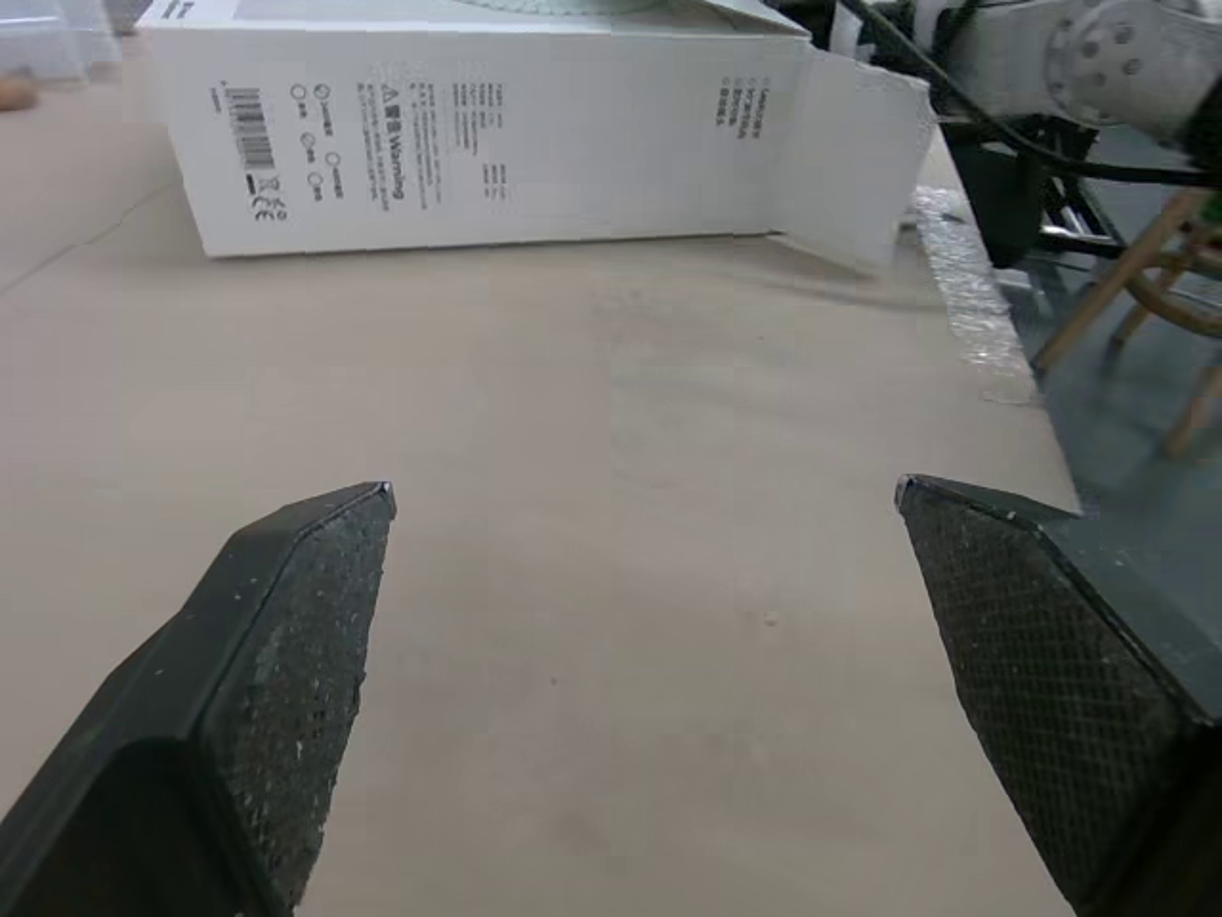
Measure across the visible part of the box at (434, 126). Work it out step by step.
True size ≈ 29.1 cm
Endpoints: (168, 120), (928, 138)
Apparent size = √((928 − 168)² + (138 − 120)²) = 760 px
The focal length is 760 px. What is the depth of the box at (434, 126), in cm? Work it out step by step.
Distance from the camera = focal length × true size ÷ apparent size = 760 × 29.1 ÷ 760 = 29.1 cm
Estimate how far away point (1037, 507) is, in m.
0.08
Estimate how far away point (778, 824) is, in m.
0.16
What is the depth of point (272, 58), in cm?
25.7
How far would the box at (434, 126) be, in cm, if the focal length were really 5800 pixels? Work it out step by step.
Distance from the camera = focal length × true size ÷ apparent size = 5800 × 29.1 ÷ 760 = 222.1 cm
